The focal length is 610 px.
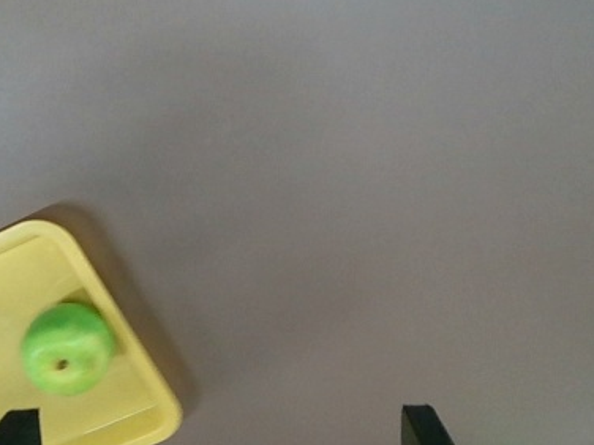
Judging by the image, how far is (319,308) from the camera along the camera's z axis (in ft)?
1.99

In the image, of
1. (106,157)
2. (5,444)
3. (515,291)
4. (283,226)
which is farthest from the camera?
(515,291)

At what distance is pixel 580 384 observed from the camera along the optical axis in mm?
660

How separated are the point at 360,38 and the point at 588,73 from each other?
0.661ft

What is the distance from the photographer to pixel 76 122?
523 mm

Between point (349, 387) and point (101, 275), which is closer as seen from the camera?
point (101, 275)

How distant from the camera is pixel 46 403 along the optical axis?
2.062 ft

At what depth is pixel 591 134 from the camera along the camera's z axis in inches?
21.94

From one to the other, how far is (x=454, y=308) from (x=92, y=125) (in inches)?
15.19

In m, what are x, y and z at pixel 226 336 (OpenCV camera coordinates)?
(-0.071, 0.114, 0.613)

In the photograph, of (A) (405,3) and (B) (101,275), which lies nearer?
(A) (405,3)

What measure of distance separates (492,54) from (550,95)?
66 millimetres

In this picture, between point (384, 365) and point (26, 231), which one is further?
point (384, 365)

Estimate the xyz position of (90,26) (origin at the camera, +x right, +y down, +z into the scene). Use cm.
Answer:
(-17.2, -16.4, 49.4)

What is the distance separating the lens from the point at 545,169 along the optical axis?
567 mm

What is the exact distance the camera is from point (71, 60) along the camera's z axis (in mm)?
503

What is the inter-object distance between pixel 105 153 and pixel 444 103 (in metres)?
0.30

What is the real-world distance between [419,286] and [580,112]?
21.4 cm

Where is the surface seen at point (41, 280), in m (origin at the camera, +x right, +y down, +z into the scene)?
(-0.244, 0.055, 0.573)

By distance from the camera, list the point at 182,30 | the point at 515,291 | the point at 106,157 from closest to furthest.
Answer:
the point at 182,30 < the point at 106,157 < the point at 515,291

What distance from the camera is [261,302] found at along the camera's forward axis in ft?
1.97

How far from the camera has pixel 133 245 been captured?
0.57m

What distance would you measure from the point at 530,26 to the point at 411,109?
0.12 m
